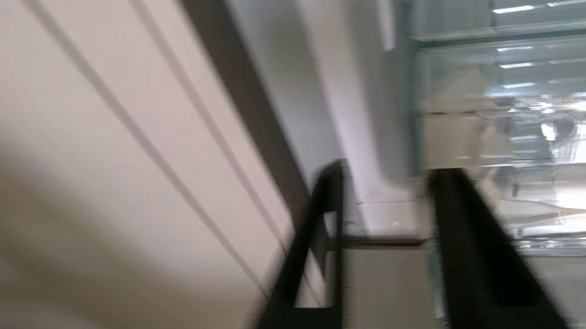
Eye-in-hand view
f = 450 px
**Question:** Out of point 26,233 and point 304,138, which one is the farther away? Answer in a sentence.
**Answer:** Out of point 26,233 and point 304,138, the one further from the camera is point 26,233.

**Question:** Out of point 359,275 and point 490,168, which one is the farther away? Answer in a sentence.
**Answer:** Out of point 359,275 and point 490,168, the one further from the camera is point 359,275.

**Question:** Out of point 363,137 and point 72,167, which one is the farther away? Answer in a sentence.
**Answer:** Out of point 363,137 and point 72,167, the one further from the camera is point 72,167.

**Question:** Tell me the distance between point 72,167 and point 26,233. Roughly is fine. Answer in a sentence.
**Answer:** Measured in 3D, the distance from point 72,167 to point 26,233 is 0.16 m.

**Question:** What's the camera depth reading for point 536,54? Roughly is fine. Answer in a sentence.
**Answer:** Looking through the camera, point 536,54 is about 0.22 m away.

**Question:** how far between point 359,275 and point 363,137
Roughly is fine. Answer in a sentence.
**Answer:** A string stretched from point 359,275 to point 363,137 would measure 0.10 m.

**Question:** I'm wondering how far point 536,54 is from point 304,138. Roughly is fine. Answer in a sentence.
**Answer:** Measured point to point, point 304,138 and point 536,54 are 0.13 m apart.

